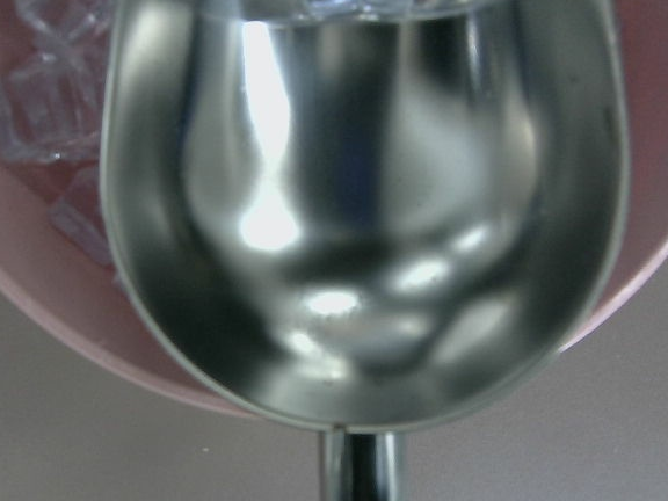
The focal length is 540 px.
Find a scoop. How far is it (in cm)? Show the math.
Location: (364, 213)
Endpoints: (120, 269), (609, 269)
Size in pixels = 609 - 120 = 489 px
True size: about 9.8 cm
Distance = focal length * true size / size in pixels = 540 * 9.8 / 489 = 10.8 cm
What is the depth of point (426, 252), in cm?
11.0
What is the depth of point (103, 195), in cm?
10.5
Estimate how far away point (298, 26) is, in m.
0.115
